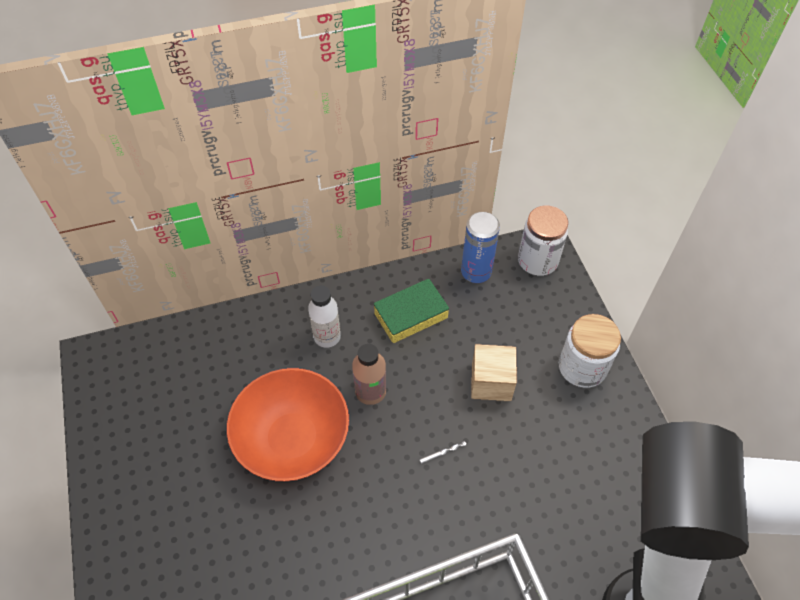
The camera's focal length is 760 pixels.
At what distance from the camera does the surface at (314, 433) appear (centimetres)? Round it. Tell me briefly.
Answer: Roughly 114 centimeters.
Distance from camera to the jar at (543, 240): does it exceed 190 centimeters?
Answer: no
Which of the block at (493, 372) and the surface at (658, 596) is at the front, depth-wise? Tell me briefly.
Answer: The surface at (658, 596), it seems.
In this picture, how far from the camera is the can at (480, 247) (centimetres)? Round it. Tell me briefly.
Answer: Roughly 121 centimeters from the viewpoint.
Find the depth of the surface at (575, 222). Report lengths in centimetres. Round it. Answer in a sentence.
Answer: The surface at (575, 222) sits about 216 centimeters away.
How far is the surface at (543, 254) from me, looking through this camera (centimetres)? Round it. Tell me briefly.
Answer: 125 centimeters, roughly.
